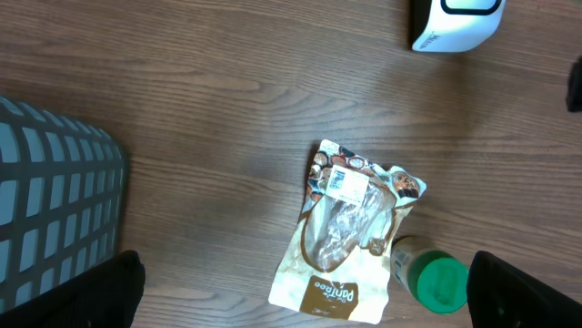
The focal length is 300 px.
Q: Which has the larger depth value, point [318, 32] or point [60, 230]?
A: Point [318, 32], by depth.
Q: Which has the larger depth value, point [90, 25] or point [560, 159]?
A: Point [560, 159], by depth.
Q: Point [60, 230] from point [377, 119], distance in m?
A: approx 0.361m
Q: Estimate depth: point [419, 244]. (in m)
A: Its depth is about 0.381m.
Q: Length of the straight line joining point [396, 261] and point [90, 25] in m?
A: Best guess: 0.494m.
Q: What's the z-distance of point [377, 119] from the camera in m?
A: Roughly 0.400m.
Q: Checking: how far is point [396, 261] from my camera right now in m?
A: Estimated at 0.389m.
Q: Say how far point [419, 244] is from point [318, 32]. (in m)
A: My estimate is 0.307m.
